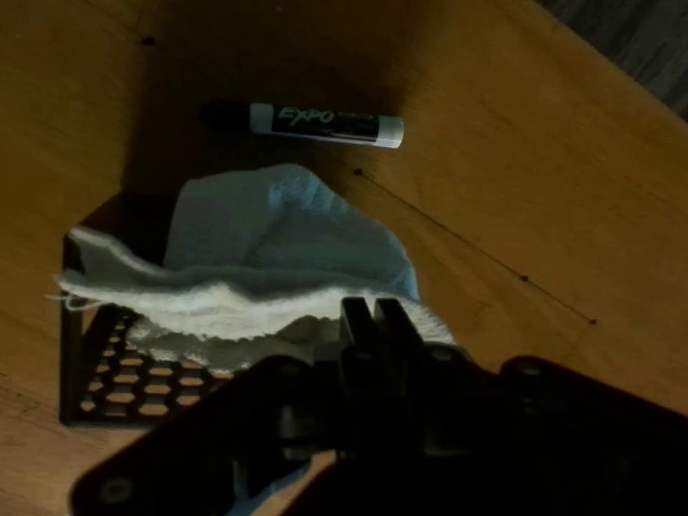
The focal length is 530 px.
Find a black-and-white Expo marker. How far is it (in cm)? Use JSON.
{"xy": [325, 124], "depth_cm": 30.8}
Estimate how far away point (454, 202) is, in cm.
34.9
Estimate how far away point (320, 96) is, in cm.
32.0
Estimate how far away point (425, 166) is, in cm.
34.0
